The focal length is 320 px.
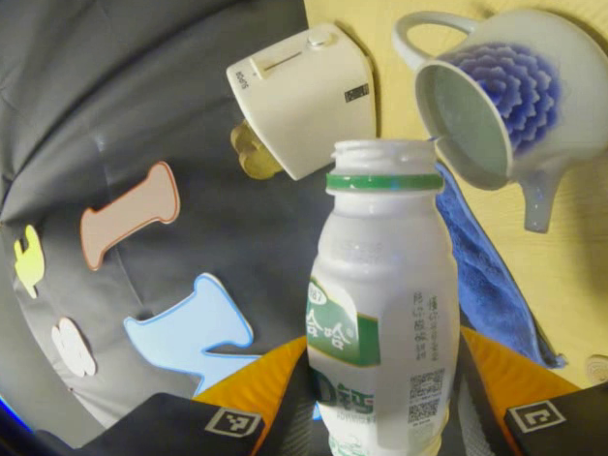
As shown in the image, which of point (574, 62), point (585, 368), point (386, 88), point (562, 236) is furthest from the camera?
point (386, 88)

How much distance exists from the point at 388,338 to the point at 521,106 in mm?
109

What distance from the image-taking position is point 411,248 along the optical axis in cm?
8.8

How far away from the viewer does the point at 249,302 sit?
512 millimetres

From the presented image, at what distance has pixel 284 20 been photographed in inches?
22.03

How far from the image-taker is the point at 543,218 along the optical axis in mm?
111

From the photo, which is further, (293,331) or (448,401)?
(293,331)

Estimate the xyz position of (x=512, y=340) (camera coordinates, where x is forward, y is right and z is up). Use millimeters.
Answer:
(343, 288, -199)

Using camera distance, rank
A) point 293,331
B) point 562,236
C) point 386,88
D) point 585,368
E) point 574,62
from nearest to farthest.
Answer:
1. point 574,62
2. point 562,236
3. point 585,368
4. point 386,88
5. point 293,331

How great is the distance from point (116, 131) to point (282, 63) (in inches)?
20.54

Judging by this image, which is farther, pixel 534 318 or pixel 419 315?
pixel 534 318

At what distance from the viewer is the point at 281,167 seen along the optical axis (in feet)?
1.642

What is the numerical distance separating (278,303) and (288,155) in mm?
273

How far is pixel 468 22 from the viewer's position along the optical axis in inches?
5.19

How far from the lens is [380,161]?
8.7 cm

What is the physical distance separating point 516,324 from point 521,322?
0.013 meters

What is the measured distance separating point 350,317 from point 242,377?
0.055 metres

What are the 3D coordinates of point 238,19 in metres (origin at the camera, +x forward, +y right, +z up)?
(0.523, -0.180, 0.506)

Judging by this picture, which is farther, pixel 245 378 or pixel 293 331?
pixel 293 331

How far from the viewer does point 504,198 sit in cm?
24.9

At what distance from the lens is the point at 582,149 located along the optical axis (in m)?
0.094

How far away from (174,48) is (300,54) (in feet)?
1.364

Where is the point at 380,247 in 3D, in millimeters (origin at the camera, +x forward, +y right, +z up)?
(89, 23, -7)
